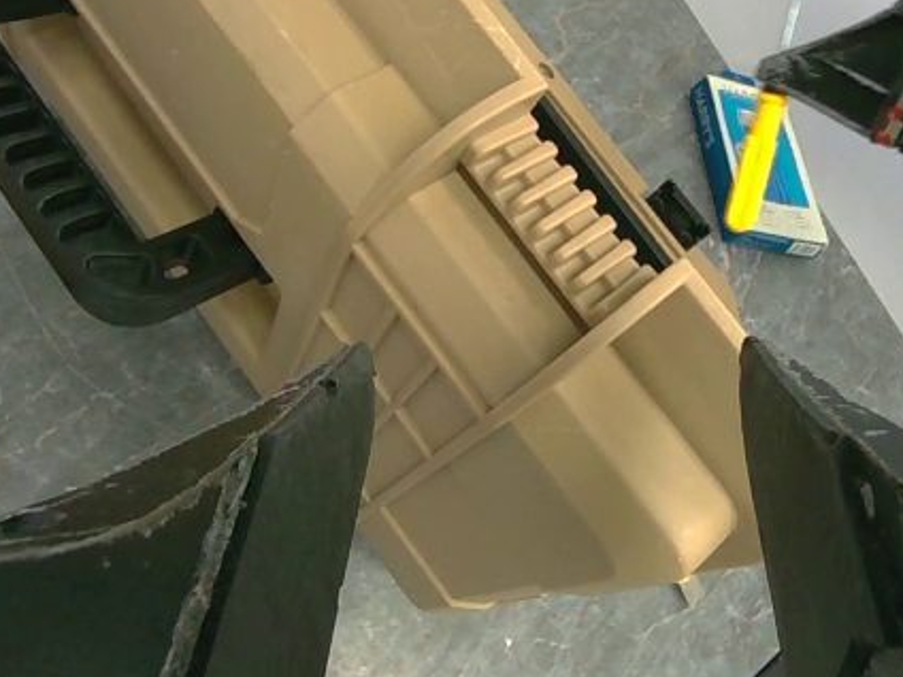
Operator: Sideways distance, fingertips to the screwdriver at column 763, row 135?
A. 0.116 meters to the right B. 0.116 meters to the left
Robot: A. 0.116 meters to the right
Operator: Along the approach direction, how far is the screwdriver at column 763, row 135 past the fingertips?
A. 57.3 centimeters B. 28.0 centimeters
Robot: B. 28.0 centimeters
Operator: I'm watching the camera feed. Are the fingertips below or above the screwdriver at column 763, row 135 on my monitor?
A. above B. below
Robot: B. below
